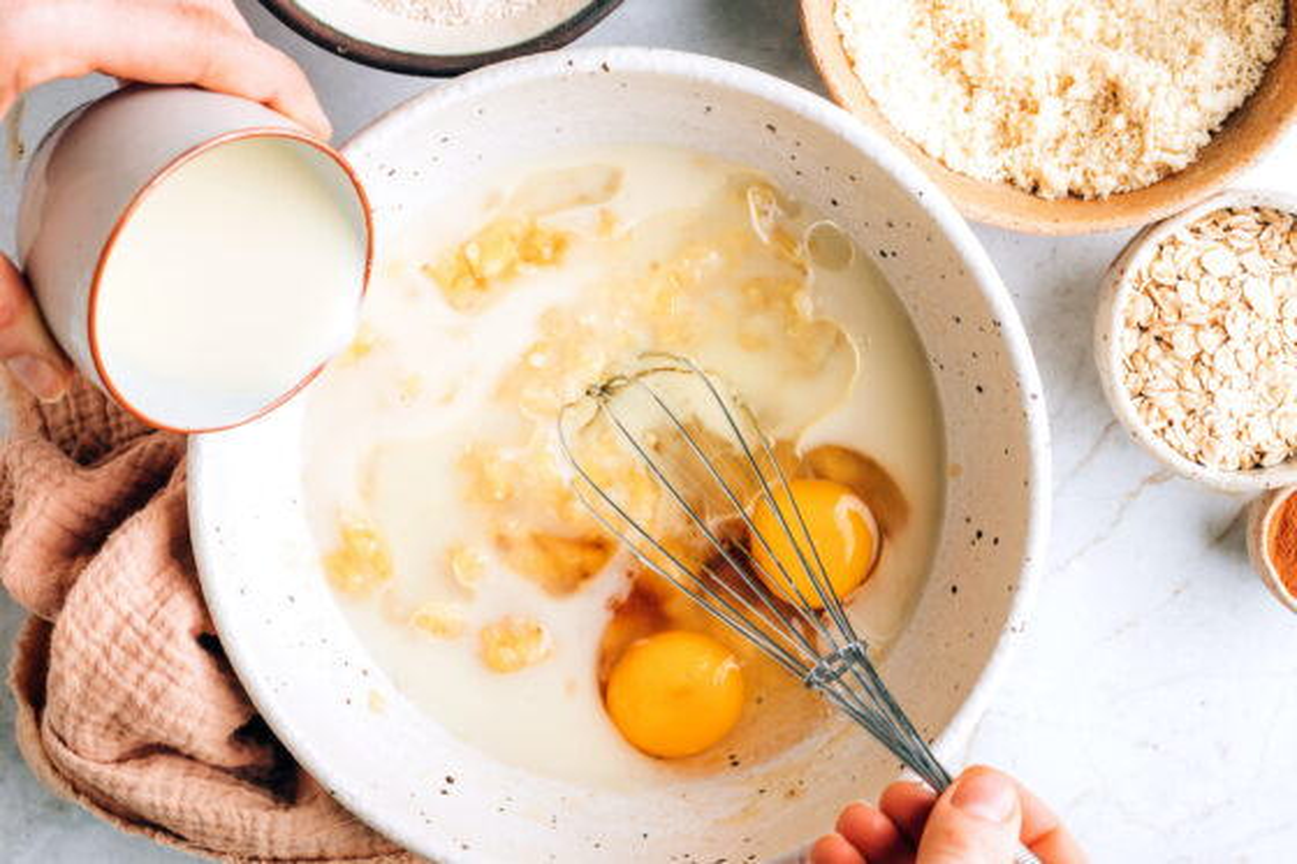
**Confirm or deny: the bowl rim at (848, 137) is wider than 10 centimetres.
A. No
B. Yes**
B

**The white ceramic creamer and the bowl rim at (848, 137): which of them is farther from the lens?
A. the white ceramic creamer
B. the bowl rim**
B

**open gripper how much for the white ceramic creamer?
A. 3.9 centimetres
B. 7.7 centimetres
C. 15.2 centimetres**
B

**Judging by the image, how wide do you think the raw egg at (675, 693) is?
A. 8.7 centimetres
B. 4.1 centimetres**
B

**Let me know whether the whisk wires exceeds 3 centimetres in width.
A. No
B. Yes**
B

